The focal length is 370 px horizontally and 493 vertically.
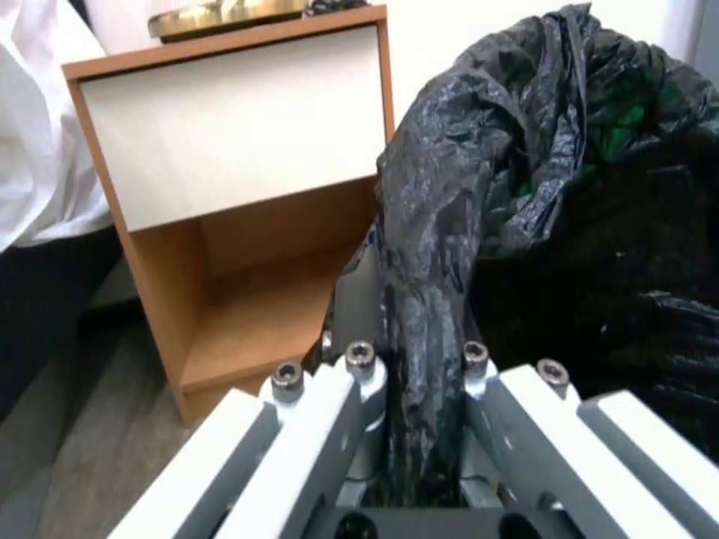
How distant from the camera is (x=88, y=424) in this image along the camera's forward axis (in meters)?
0.65

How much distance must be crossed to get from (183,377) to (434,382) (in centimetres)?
60.4

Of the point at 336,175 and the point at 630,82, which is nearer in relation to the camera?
the point at 630,82

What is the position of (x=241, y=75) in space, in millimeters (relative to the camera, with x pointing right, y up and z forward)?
(-142, 179, 447)

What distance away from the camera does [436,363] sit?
96mm

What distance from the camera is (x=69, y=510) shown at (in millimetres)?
531

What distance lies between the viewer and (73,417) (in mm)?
667

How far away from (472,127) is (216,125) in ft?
1.34

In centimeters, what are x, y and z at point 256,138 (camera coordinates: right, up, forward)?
(-13.2, 12.9, 47.6)

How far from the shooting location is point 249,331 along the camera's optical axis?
67.4cm

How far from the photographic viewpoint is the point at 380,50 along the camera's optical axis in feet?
1.53

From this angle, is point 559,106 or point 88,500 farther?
point 88,500

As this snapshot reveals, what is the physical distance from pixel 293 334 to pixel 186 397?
0.19m

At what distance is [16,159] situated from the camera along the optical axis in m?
0.32

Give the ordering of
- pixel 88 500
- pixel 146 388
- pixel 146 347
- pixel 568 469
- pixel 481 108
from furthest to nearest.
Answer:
pixel 146 347, pixel 146 388, pixel 88 500, pixel 481 108, pixel 568 469

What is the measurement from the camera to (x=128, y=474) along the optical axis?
1.852ft

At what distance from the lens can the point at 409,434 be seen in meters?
0.09

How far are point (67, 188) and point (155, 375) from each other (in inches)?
13.15

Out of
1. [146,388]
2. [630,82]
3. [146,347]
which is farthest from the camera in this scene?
[146,347]

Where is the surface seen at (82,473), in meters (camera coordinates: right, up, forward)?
(-0.435, -0.241, 0.575)

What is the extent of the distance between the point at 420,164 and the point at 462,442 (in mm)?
67

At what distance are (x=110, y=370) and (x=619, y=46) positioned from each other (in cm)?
89.2

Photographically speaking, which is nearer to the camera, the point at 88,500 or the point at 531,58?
the point at 531,58
